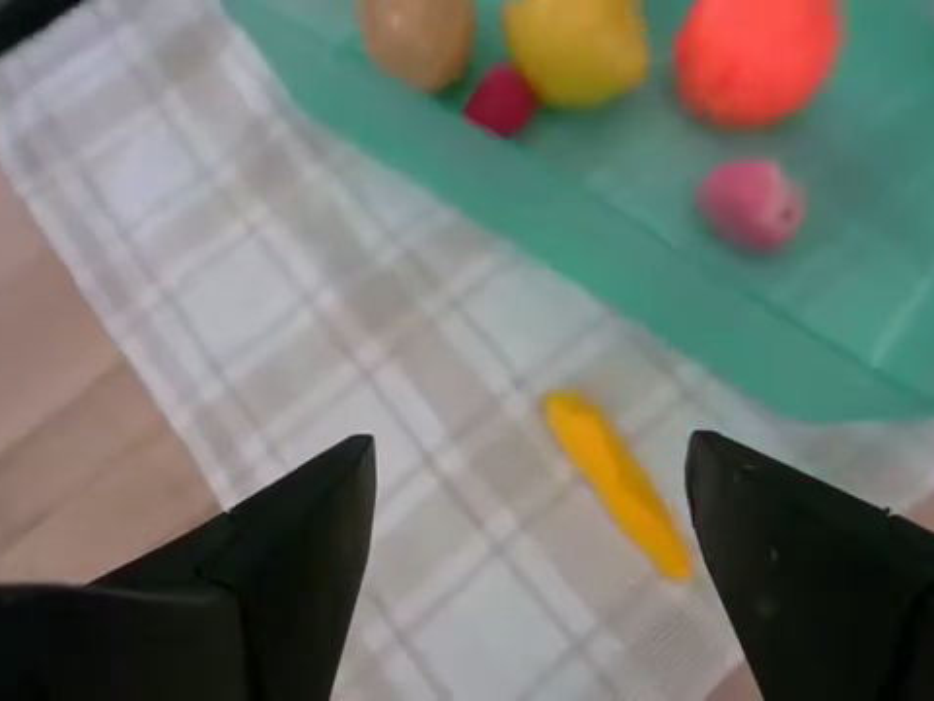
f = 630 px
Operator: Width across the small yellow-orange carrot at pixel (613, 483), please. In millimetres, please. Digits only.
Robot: 17
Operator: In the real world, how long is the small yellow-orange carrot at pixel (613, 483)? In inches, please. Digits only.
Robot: 2.7
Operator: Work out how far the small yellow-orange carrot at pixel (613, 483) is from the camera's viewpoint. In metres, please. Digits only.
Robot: 0.187
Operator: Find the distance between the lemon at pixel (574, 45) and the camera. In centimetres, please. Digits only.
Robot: 20.6
